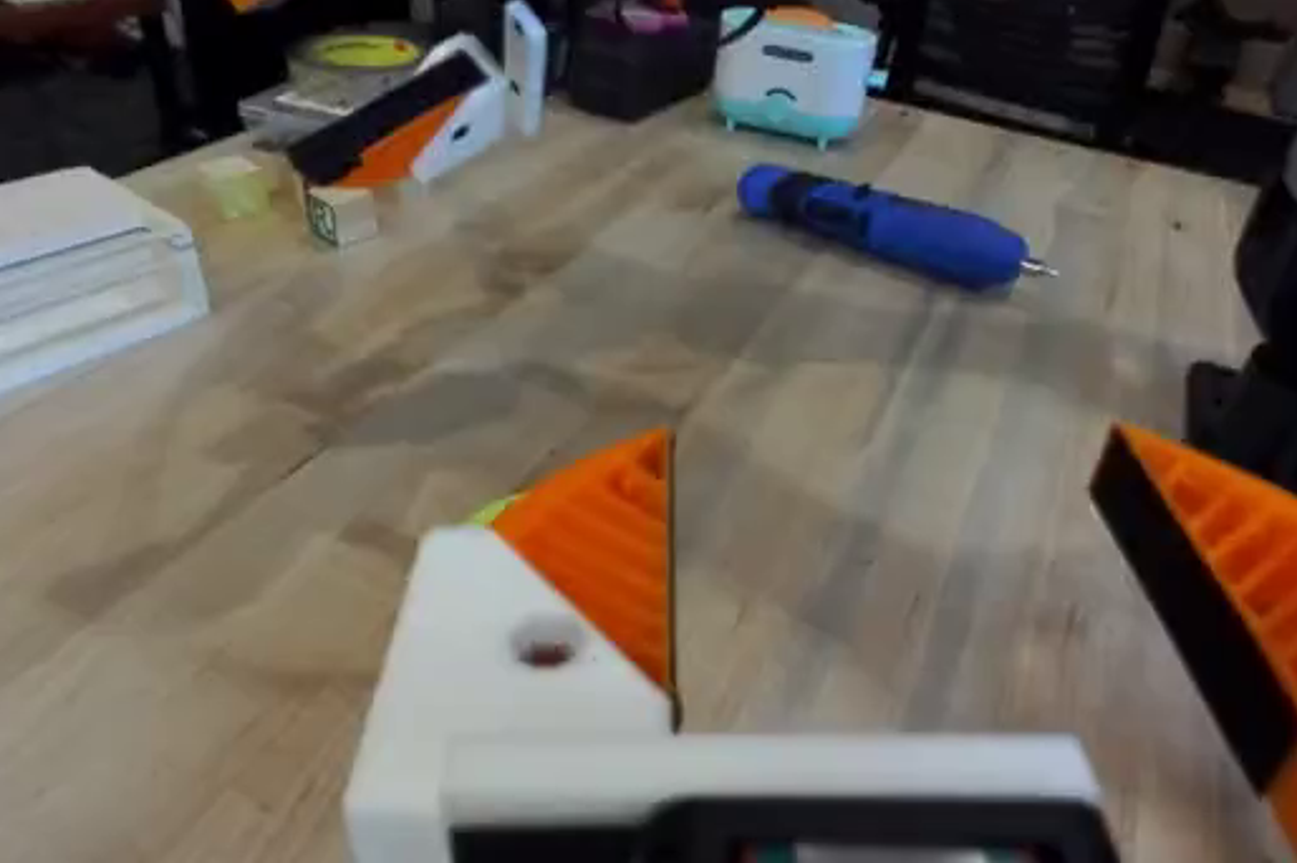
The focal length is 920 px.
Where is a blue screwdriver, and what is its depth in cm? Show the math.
Location: (955, 246)
Endpoints: (737, 187), (1056, 274)
Apparent span = sqrt((1056 - 737)**2 + (274 - 187)**2) = 331 px
Real span ~ 23.3 cm
Distance = focal length * real span / apparent span = 920 * 23.3 / 331 = 64.8 cm
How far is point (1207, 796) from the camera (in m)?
0.326
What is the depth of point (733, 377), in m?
0.511
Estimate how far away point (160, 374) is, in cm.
46.2
